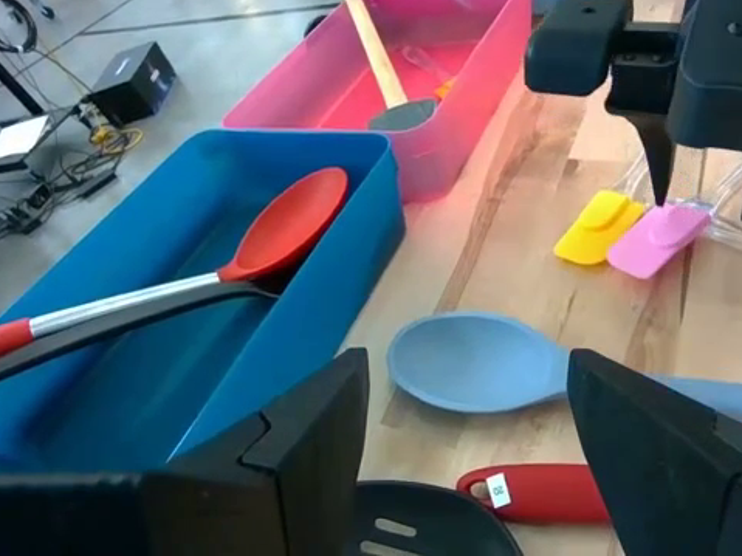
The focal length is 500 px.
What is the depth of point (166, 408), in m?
0.30
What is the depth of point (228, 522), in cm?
4.7
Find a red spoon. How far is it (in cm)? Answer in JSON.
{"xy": [290, 223], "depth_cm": 34.0}
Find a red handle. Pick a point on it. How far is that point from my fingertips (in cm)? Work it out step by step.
Where the fingertips would meet: at (470, 369), depth ≈ 11.0 cm
Red handle: at (555, 496), depth ≈ 20.1 cm
Ahead = object depth - fingertip depth = 20.1 - 11.0 = 9.1 cm
Right of the fingertips ≈ 4.3 cm
Down from the fingertips ≈ 6.7 cm
Straight-line distance = √(ahead² + right² + down²) = √(9.1² + 4.3² + 6.7²) = 12.1 cm
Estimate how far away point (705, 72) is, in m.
0.15
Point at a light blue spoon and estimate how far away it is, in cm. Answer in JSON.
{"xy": [476, 363], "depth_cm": 25.3}
